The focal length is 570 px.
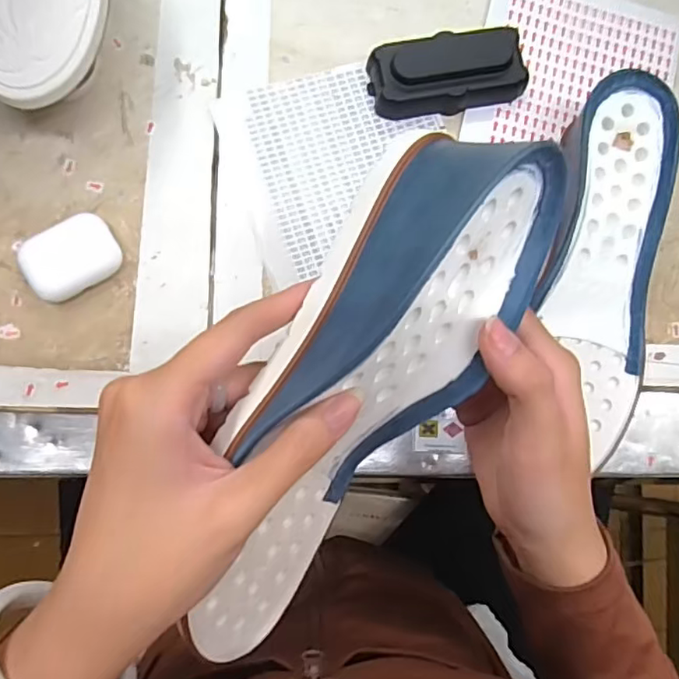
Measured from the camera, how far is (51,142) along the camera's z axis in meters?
0.383

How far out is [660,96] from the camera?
0.361 meters

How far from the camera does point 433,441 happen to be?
407 mm

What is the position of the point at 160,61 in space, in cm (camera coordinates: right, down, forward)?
(-12.5, -19.5, 39.9)

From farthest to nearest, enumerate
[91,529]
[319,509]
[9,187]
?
1. [9,187]
2. [319,509]
3. [91,529]

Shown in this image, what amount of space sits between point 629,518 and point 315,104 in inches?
44.45

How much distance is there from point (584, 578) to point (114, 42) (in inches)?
17.28

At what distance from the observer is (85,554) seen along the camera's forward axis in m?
0.201

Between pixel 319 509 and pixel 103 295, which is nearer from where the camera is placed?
pixel 319 509

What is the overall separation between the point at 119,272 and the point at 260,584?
0.220 m

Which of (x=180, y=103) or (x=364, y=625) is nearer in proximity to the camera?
(x=364, y=625)

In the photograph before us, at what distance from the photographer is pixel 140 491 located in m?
0.197

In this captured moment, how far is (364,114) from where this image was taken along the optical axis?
40.8 centimetres

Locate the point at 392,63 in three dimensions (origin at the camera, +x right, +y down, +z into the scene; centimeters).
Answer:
(3.6, -18.8, 38.9)

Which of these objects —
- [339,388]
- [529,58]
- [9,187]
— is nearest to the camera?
[339,388]

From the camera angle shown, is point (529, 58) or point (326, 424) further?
point (529, 58)

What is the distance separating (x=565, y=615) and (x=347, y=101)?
1.142ft

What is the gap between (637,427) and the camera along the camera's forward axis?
41.8 centimetres

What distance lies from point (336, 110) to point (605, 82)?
17.6cm

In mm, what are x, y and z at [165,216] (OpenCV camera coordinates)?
(-118, -83, 388)

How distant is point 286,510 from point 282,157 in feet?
0.790

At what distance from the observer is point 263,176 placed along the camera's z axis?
1.292ft

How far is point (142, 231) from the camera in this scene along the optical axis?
38.7 centimetres
